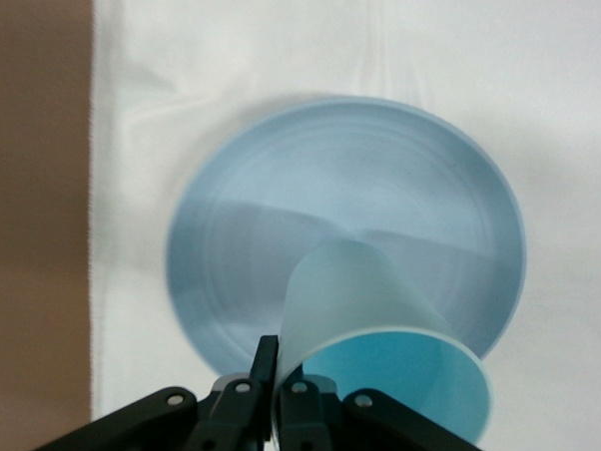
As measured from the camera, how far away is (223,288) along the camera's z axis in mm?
233

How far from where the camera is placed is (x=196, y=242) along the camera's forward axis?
22.3 cm

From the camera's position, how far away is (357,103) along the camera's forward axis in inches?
7.76

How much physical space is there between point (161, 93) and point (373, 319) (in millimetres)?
159

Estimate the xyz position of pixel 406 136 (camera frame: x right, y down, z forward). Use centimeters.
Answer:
(5.6, -4.7, 20.1)

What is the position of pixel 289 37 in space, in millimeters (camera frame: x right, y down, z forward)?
(-6, -93, 190)

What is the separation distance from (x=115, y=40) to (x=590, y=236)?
0.284m

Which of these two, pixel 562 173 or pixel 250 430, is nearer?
pixel 250 430

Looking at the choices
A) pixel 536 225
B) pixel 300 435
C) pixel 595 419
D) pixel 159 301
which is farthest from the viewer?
pixel 595 419

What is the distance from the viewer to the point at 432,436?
0.309 ft

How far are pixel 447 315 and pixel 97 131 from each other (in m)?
0.229

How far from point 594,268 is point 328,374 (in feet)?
0.572

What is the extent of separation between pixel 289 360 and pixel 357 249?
0.089 m

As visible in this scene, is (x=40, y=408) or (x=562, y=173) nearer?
(x=562, y=173)

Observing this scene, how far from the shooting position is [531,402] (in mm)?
270

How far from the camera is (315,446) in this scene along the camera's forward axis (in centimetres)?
8.5

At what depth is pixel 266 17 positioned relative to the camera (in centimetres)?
18.8

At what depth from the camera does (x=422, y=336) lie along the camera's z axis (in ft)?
0.613

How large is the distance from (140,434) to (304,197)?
14.3cm

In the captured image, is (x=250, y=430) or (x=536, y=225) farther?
(x=536, y=225)

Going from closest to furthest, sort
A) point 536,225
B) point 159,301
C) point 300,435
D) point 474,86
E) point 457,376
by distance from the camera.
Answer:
point 300,435
point 457,376
point 474,86
point 536,225
point 159,301

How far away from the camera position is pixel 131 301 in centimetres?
24.9

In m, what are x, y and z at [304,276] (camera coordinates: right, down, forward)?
(0.002, 0.026, 0.194)
